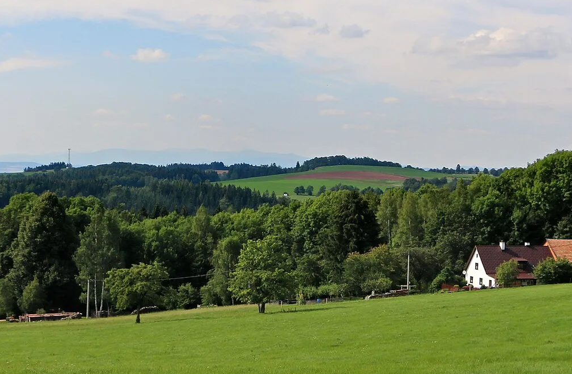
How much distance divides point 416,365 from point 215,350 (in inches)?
612

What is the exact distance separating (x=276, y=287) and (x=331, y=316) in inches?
609

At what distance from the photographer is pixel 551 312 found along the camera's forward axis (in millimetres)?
53105

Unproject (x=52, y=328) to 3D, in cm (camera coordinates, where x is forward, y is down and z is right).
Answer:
(7376, 1327, -2200)

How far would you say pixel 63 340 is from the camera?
57605mm

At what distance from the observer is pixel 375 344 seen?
4410 centimetres

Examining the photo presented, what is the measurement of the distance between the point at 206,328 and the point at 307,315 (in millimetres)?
10573

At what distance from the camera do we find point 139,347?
4815 cm

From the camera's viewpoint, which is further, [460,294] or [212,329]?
[460,294]

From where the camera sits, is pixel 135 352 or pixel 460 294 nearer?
pixel 135 352

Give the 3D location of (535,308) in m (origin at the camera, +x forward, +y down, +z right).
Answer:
(56.01, 8.60, 17.58)

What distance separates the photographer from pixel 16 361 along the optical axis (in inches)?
1506

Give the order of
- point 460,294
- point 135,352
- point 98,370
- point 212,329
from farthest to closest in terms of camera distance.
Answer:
point 460,294 > point 212,329 > point 135,352 > point 98,370

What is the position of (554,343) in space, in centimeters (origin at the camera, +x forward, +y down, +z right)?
(3854, 760, 1302)

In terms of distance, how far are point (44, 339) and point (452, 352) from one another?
33.6m

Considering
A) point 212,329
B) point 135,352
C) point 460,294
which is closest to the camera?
point 135,352

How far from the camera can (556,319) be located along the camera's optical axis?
49209 mm

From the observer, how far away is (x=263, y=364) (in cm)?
3454

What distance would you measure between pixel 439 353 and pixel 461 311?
904 inches

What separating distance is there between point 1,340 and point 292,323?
2204 centimetres

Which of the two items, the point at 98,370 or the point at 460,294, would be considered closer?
the point at 98,370

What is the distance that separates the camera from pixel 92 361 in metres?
37.8

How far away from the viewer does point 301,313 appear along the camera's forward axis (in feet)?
232
